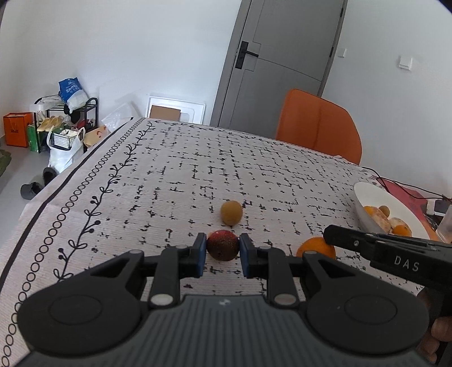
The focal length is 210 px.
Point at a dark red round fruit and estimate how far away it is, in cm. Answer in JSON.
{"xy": [222, 245], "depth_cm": 13.4}
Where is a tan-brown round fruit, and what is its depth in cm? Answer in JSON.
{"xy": [231, 212], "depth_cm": 22.8}
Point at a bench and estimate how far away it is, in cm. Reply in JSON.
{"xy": [175, 169], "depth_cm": 30.1}
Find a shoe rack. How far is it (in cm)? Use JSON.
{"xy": [68, 113], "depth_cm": 129.6}
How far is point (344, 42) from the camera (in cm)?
122.2
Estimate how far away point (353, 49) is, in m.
1.14
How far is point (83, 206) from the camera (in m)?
0.19
